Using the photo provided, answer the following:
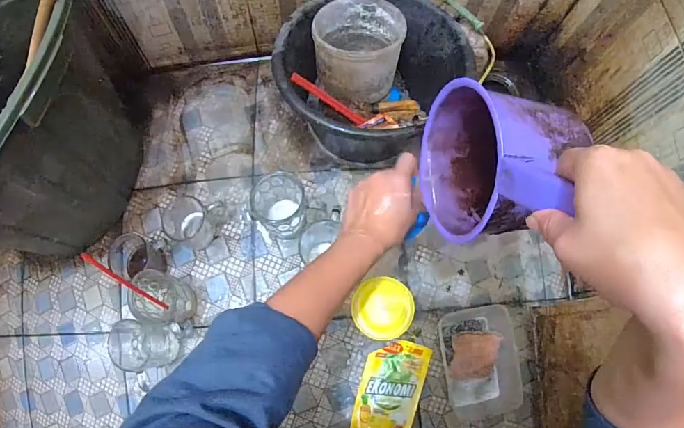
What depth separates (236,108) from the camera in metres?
0.77

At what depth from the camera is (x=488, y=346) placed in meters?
0.62

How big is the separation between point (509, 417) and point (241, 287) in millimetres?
510

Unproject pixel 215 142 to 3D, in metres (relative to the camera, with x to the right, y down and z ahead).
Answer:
(-0.232, -0.135, 0.754)

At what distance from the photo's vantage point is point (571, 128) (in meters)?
0.32

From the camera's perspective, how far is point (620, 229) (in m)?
0.15

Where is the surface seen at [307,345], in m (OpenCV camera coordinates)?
(-0.030, 0.105, 0.333)

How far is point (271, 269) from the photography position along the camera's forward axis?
693mm

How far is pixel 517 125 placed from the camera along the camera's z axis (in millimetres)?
296

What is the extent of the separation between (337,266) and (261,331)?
0.11 m

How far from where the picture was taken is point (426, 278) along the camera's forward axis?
2.285ft

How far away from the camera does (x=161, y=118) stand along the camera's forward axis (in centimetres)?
76.5

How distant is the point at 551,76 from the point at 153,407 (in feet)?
2.71

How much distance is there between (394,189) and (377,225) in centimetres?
4.6

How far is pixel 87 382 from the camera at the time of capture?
633 millimetres

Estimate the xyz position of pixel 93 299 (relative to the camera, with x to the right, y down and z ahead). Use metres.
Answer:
(-0.459, 0.134, 0.675)
